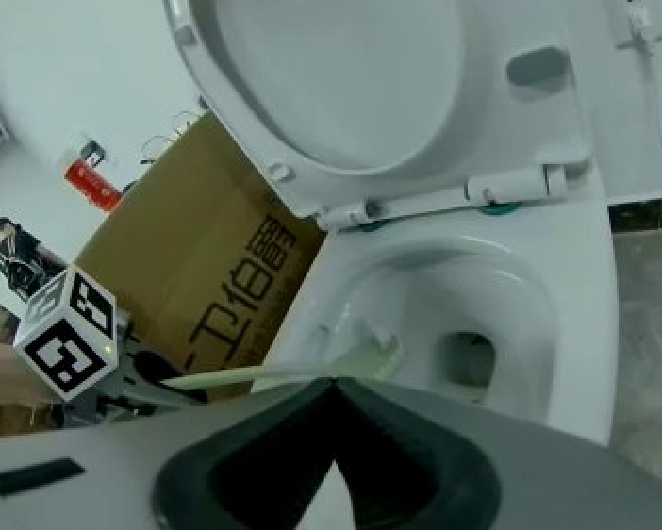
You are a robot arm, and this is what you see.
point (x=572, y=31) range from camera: 10.3 cm
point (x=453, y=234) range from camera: 28.0 cm
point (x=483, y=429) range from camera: 7.1 cm
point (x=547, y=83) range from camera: 13.6 cm
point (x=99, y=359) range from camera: 18.9 cm
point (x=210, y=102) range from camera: 30.6 cm
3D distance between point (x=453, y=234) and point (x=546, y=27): 20.3 cm
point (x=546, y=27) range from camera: 11.0 cm
